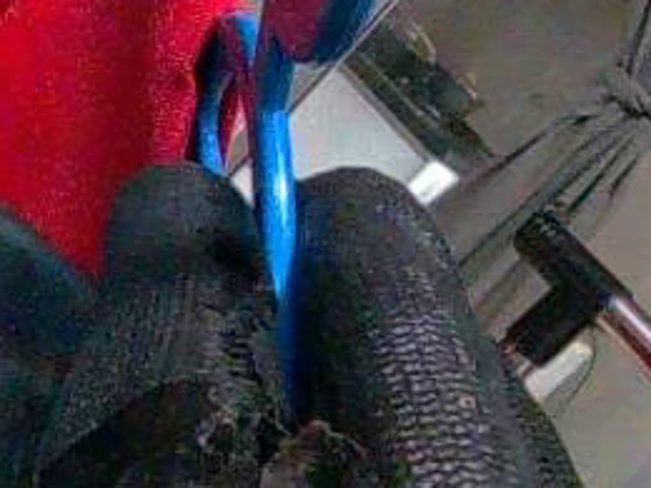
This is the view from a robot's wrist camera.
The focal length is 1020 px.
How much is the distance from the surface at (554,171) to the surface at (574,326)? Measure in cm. 73
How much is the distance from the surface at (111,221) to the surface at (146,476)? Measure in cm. 3
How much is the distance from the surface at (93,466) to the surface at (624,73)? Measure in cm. 126
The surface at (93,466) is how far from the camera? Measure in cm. 6
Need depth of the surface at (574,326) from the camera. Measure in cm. 55
